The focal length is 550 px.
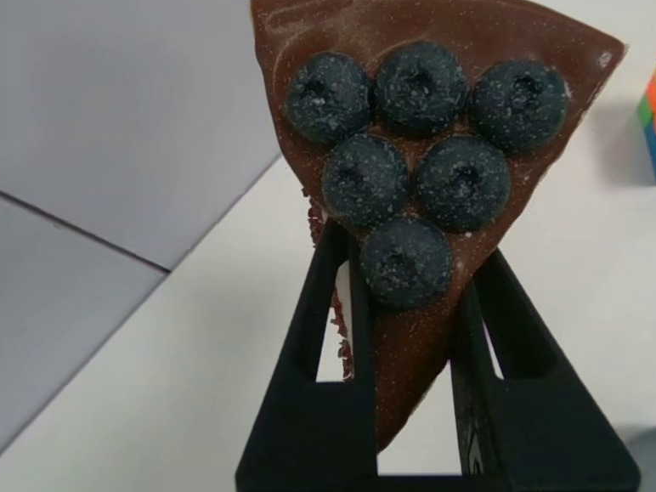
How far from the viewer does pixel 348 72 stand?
100mm

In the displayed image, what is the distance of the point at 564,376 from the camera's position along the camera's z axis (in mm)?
81

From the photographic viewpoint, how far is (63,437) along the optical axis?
1.231 ft

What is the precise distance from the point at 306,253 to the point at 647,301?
0.207m

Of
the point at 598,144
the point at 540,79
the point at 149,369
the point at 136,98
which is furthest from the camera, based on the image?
the point at 149,369

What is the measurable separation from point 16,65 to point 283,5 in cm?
16.8

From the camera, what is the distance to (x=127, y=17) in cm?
24.4

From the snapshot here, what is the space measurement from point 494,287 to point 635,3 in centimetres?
35.4

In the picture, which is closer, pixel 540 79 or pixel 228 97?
pixel 540 79

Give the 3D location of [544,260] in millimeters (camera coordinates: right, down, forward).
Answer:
(130, 9, 323)

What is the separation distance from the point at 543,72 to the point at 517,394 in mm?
54

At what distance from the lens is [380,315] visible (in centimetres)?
10.5

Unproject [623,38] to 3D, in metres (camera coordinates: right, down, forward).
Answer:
(0.197, -0.138, 0.351)

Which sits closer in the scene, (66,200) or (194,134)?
(66,200)

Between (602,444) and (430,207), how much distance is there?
0.047 m

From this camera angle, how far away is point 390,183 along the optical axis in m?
0.099

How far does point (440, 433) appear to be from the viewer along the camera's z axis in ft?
1.018

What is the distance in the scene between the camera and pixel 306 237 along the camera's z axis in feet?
1.219

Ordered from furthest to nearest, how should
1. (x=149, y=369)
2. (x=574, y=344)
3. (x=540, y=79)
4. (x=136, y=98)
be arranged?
(x=149, y=369) → (x=574, y=344) → (x=136, y=98) → (x=540, y=79)

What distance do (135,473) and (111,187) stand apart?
0.183 m

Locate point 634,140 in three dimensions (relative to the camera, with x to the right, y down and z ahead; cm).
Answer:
(19.1, -6.5, 32.9)

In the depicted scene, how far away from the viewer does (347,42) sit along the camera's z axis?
105 millimetres

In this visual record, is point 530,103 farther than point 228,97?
No
